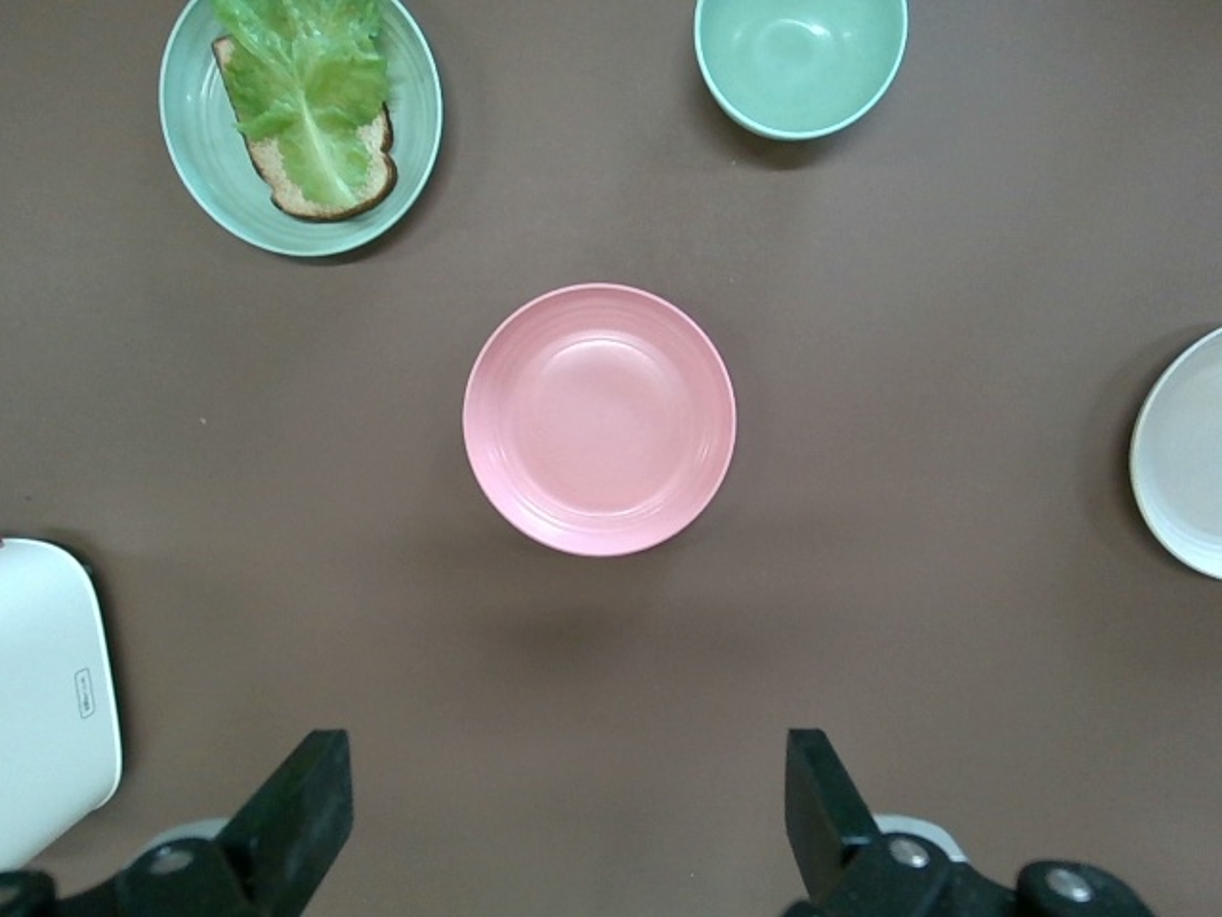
width (the pink plate at pixel (600, 396)) (inches): 8
camera depth of the pink plate at pixel (600, 396) (inches): 22
